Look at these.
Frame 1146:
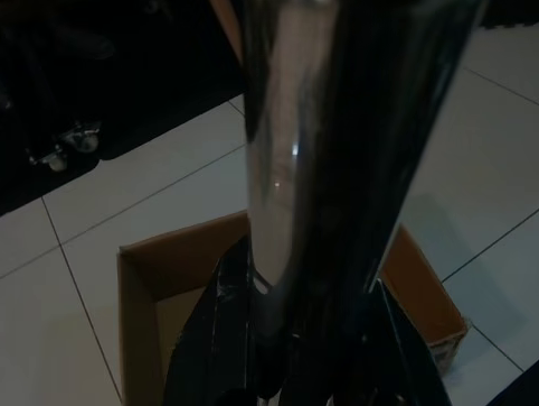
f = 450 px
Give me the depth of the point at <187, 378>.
6.3 cm.
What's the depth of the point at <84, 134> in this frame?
102.4 cm.
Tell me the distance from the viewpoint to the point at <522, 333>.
66.5 cm.
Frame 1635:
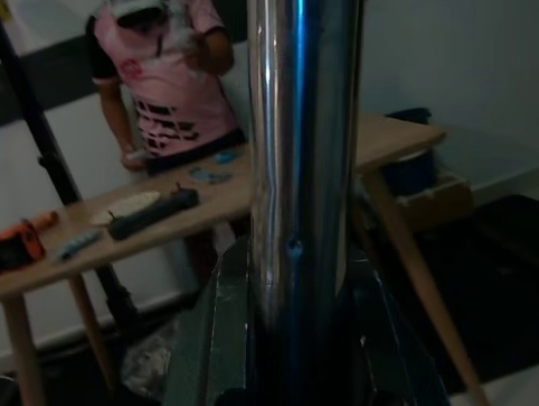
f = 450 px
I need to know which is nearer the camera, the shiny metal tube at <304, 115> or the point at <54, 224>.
The shiny metal tube at <304, 115>.
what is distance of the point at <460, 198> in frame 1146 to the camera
83.0 cm.
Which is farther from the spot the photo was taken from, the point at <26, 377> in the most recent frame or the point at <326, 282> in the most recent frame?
The point at <26, 377> in the most recent frame.
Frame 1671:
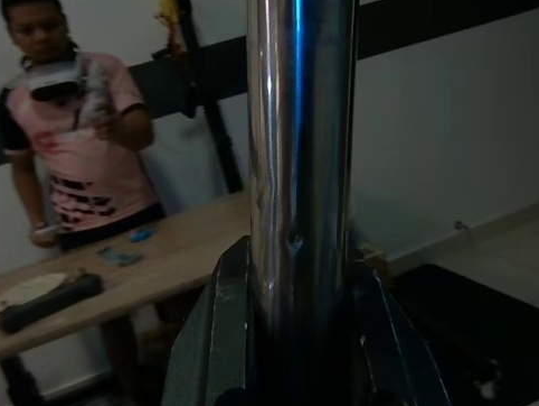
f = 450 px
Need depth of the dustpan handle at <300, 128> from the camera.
6.8 cm.
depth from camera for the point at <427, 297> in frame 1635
92.1 cm.
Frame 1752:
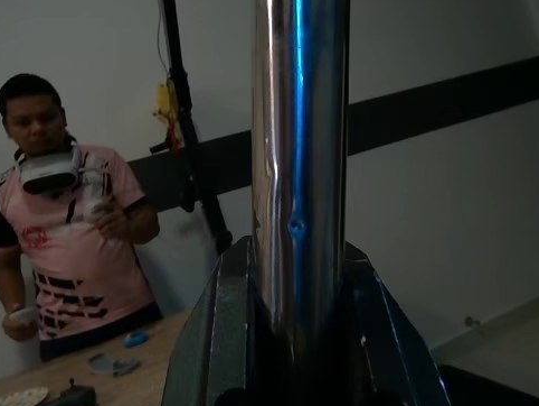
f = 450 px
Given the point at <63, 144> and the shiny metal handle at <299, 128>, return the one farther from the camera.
The point at <63, 144>.
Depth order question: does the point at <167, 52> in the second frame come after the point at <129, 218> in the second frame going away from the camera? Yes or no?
Yes.
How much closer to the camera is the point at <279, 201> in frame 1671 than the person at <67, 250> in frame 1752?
106.0 cm.
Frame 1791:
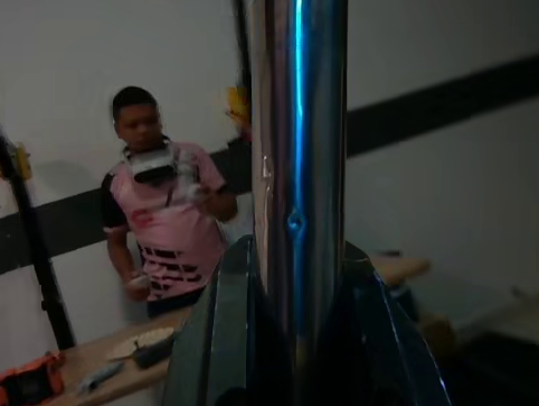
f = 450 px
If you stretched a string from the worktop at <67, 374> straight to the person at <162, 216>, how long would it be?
54.5 cm.
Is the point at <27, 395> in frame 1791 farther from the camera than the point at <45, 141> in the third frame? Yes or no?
No.
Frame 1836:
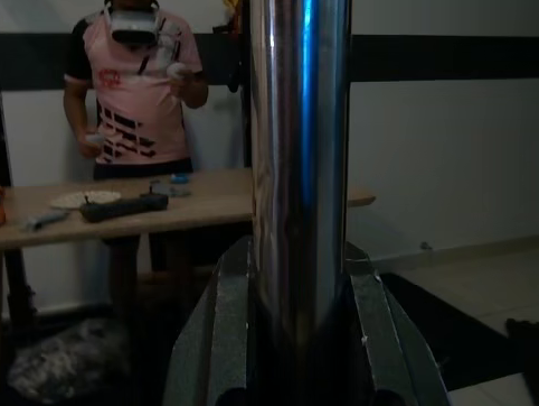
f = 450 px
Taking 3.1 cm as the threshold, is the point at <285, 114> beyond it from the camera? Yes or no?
Yes.
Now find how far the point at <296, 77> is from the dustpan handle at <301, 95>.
0.3 cm.
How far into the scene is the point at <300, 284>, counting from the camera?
7.4 cm.
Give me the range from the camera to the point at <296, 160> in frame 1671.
6.8 cm.
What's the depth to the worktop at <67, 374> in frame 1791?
105.8 cm.
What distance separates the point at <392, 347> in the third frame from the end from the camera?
6.7 cm.
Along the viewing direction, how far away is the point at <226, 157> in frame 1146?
98.2 cm.
